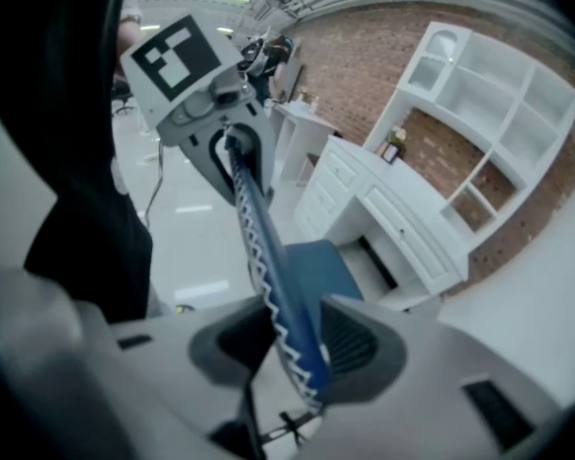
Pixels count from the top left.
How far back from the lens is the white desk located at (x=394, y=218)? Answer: approximately 0.565 meters
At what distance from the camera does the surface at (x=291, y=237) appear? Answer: approximately 1.237 meters
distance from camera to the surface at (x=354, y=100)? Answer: approximately 1.193 meters
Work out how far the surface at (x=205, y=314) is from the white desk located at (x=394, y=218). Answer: approximately 0.728 meters
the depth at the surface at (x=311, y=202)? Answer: approximately 1.093 meters
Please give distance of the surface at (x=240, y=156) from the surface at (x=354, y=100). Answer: approximately 1.858 meters
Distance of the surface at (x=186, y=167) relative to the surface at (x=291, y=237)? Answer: approximately 1.345 meters
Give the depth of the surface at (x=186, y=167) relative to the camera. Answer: approximately 1.356 meters
